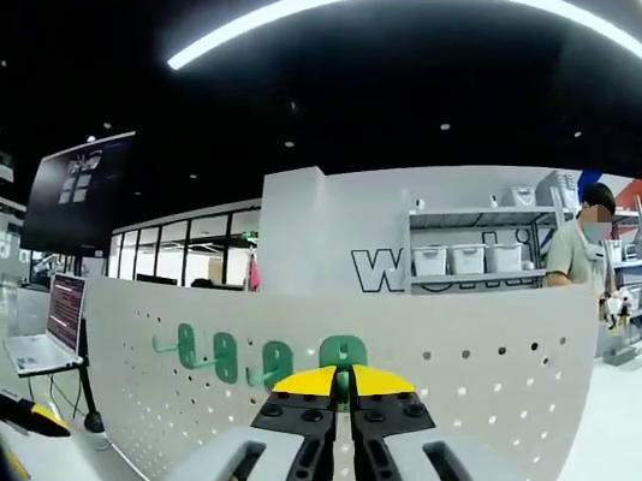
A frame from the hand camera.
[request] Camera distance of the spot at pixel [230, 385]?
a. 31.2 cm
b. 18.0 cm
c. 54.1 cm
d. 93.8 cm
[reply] b
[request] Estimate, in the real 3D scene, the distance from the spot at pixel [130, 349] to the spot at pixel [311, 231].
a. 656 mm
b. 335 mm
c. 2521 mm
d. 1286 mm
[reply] c
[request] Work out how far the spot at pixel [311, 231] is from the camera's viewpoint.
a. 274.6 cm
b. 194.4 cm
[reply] a
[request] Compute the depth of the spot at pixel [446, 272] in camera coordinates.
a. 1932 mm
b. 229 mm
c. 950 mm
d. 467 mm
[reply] a
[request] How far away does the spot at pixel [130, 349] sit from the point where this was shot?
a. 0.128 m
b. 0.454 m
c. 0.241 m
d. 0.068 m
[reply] c
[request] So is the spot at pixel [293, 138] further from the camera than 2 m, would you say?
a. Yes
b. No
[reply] a
